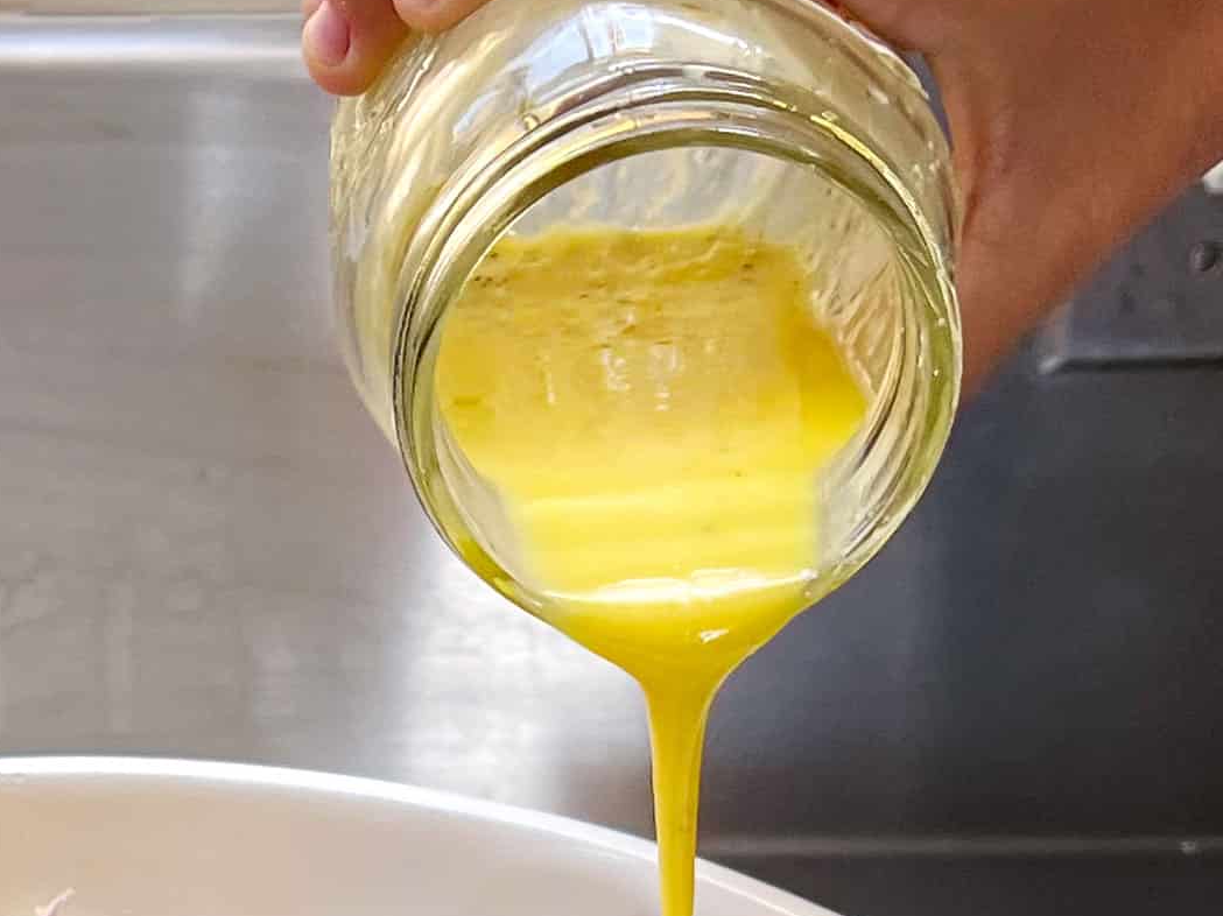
Q1. How far does the camera sit from the glass mason jar?
(A) 10cm (B) 45cm (C) 21cm
A1. (B) 45cm

